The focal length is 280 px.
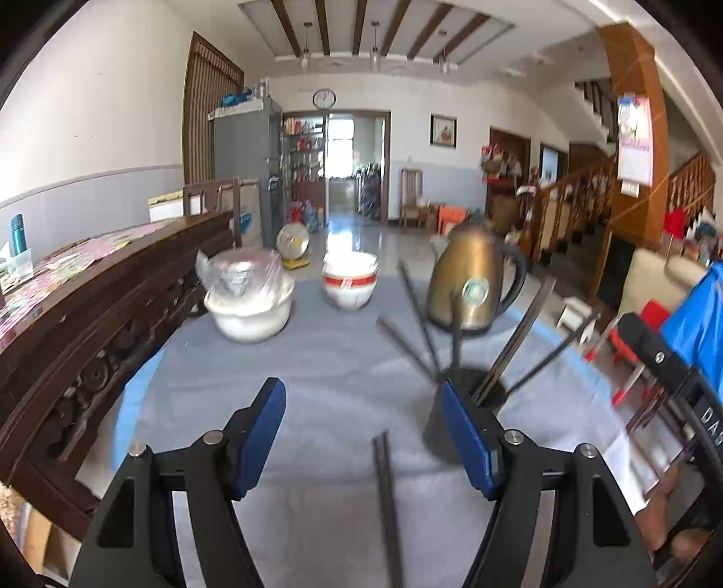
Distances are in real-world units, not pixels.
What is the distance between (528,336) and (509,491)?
0.566m

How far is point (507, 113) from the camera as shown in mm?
3601

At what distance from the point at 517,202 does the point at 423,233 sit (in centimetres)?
178.2

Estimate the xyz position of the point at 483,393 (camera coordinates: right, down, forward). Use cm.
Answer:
(13.8, 9.3, 28.2)

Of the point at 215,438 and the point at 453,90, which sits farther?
the point at 453,90

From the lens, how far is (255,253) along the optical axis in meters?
0.491

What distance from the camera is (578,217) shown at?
2.538m

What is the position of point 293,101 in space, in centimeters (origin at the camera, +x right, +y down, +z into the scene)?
(-107.5, -337.7, 345.0)

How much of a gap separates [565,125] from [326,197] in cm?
495.3

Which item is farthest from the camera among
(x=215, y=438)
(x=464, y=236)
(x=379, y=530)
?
(x=464, y=236)

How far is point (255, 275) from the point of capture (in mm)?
452

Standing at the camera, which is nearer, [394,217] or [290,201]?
[290,201]

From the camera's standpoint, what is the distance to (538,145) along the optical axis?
388.0 cm

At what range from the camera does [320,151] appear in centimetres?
394.7

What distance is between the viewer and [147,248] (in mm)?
426

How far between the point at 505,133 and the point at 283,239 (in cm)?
445.6

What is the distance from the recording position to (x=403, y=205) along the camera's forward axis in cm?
434.9

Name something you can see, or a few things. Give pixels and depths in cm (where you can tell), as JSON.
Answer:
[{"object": "plastic-covered bowl", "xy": [249, 294], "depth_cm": 45.2}, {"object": "dark carved wooden bench", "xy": [91, 317]}, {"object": "dark cylindrical utensil holder", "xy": [443, 428]}, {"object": "grey table cloth", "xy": [316, 371], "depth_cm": 43.7}, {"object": "bronze kettle", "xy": [475, 281], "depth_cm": 48.2}]
